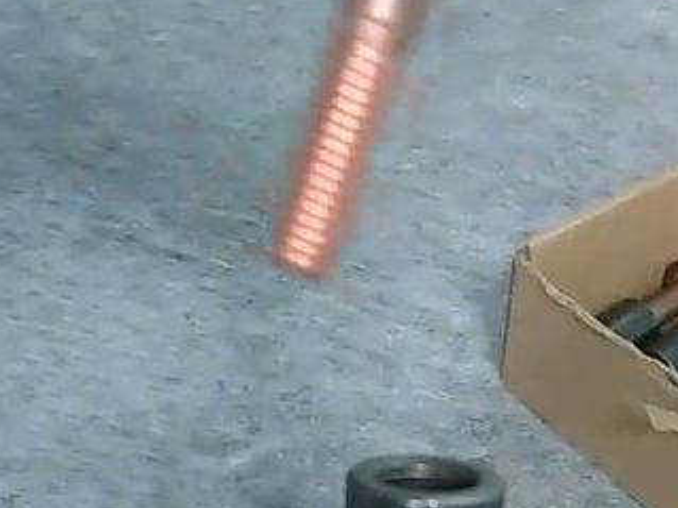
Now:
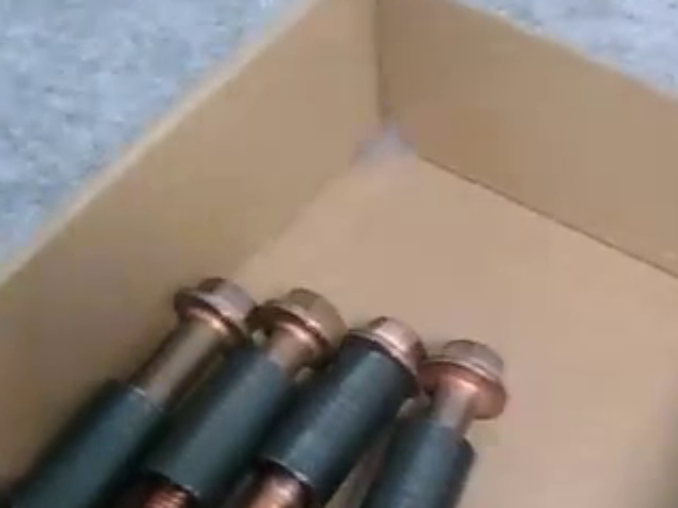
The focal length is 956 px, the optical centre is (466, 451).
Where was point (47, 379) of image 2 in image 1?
[602, 281]
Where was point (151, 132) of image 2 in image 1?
out of view
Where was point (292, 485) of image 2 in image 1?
out of view
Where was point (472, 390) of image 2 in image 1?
out of view
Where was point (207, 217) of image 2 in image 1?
out of view
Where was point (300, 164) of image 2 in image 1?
out of view
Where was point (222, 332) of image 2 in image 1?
out of view
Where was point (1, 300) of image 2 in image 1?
[615, 216]
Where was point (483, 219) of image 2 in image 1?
out of view
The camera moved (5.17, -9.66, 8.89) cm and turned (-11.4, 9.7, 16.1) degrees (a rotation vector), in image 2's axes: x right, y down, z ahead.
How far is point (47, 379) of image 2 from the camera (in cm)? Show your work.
Match in image 1: (602, 281)
Lens distortion: small
With the camera's turn undone = (602, 281) rotated by (11.4, -9.7, -16.1) degrees = (361, 68)
Disparity in x = 361 − 47 = 314 px
Pixels from centre = 361 − 466 = -105 px
Depth = (focal length × move right − pixels from centre × move ahead) / disparity = (956 × 5.17 − (-105) × 8.89) / 314 = (4942.52 − (-933.45)) / 314 = 5875.97 / 314 = 18.7 cm
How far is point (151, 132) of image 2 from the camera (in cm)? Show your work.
Match in image 1: out of view, so can't triangulate
Estimated depth ≈ 18.8 cm
